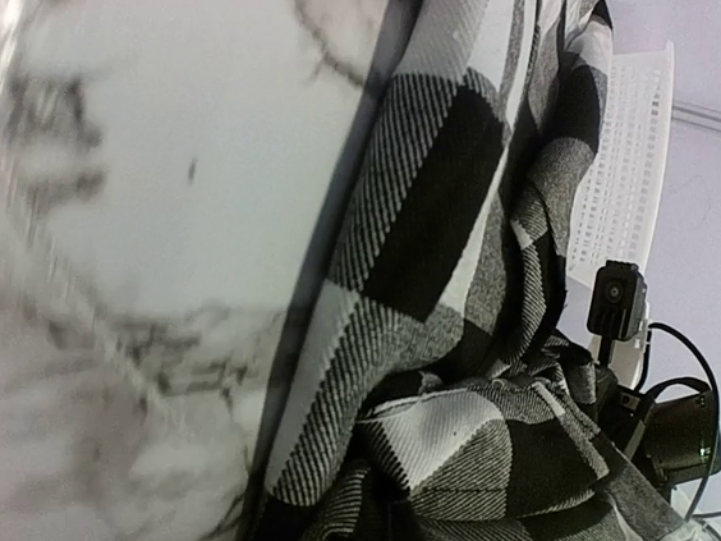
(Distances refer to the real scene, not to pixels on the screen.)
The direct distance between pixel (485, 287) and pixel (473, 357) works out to 1.9 cm.
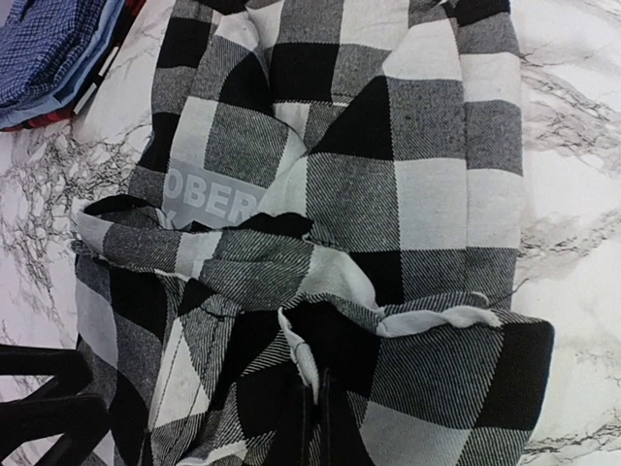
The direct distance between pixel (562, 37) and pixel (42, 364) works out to 30.5 cm.
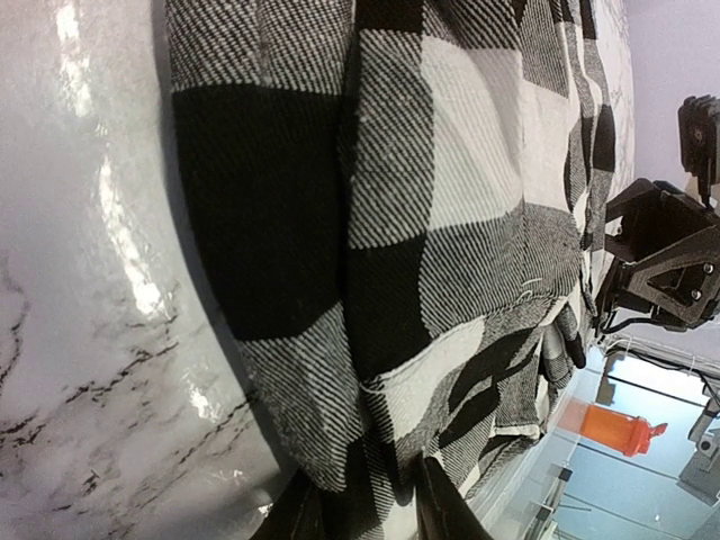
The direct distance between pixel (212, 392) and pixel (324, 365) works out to 2.4 cm.
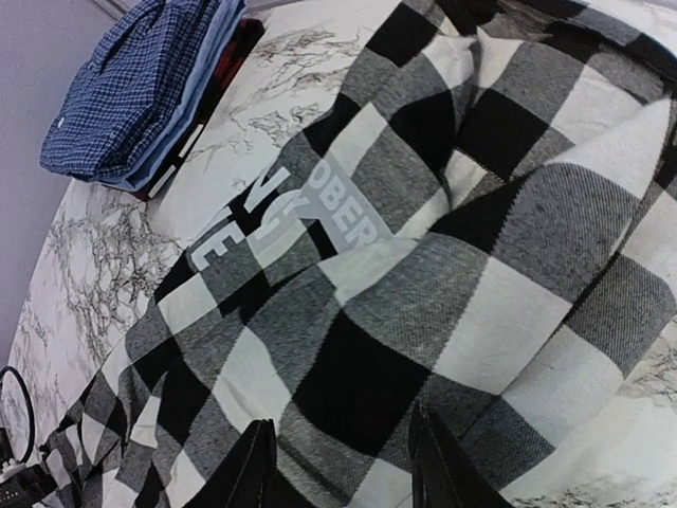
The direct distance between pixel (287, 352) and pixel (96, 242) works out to 32.5 cm.
